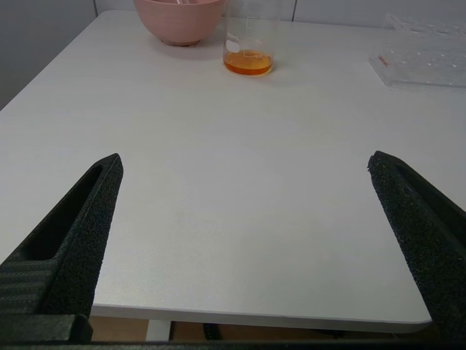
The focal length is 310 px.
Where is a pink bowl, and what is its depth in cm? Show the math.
Location: (181, 23)
Opposite edges: (142, 22), (218, 22)
Apparent size = 218 - 142 = 76 px
Real size ≈ 11.7 cm
Distance = focal length × real size / apparent size = 310 × 11.7 / 76 = 47.7 cm
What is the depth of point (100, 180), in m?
0.10
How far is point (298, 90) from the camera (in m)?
0.42
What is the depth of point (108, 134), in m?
0.34
